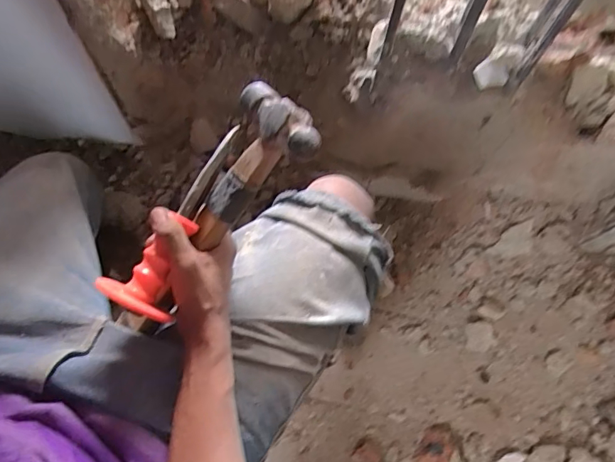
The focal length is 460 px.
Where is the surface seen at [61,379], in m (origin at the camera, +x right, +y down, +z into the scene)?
(-0.226, 0.136, 0.426)

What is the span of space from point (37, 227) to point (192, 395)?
31.0cm

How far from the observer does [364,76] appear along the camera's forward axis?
63.0cm

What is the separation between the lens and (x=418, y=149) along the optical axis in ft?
2.21

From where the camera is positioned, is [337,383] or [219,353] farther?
[337,383]

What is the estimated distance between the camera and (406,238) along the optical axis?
79.0 cm

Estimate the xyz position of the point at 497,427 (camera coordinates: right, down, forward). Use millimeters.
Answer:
(286, 295, 699)

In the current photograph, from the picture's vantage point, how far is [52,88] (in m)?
0.67

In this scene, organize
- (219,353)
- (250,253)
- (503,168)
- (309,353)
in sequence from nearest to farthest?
1. (219,353)
2. (309,353)
3. (250,253)
4. (503,168)

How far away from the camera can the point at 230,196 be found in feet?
1.43

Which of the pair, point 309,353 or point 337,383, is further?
point 337,383

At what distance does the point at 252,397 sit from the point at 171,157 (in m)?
0.47

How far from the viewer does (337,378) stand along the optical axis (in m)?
0.72

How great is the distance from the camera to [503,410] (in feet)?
2.33

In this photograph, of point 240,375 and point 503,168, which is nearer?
point 240,375

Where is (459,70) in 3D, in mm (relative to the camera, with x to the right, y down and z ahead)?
(178, -188, 544)

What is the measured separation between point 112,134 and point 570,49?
0.68 meters

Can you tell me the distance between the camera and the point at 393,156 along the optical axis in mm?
705

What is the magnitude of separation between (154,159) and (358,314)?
47.1 cm

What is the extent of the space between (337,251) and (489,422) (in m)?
0.40

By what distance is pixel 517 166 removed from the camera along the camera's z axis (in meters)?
0.68

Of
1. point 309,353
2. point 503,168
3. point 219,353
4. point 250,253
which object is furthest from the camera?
point 503,168

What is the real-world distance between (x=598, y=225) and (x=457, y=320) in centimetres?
25.3
